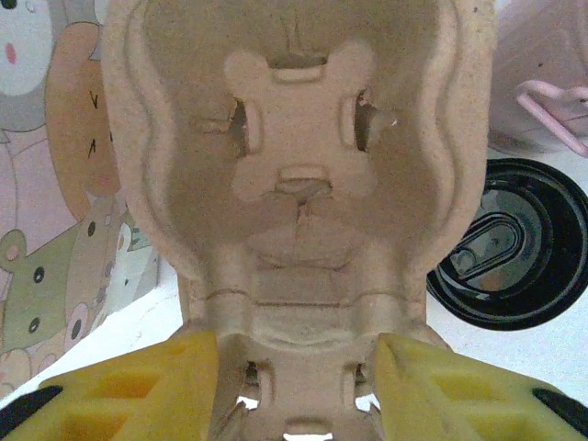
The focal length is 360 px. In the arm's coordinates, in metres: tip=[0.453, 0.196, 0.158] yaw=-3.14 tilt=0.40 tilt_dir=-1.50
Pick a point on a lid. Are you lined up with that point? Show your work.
Lid: at (515, 271)
Going straight down, the gripper lands at: (297, 348)
Error right in the image ≈ 0.122 m
Error up in the image ≈ -0.002 m
Image right, in the arm's axes = (cos(yaw), sin(yaw)) = (cos(-3.14), sin(-3.14)) = (-1.000, -0.002)
Image up, in the arm's axes = (-sin(yaw), cos(yaw)) = (0.002, -1.000)
Move = error right × image right + error up × image up = 0.122 × (-1.000, -0.002) + (-0.002) × (0.002, -1.000) = (-0.122, 0.002) m
New position = tip + move = (0.453, 0.196) + (-0.122, 0.002) = (0.331, 0.198) m
Distance to move = √((-0.122)² + 0.002²) = 0.122 m
Lined up (within 0.02 m)? 0.122 ≥ 0.02, so no
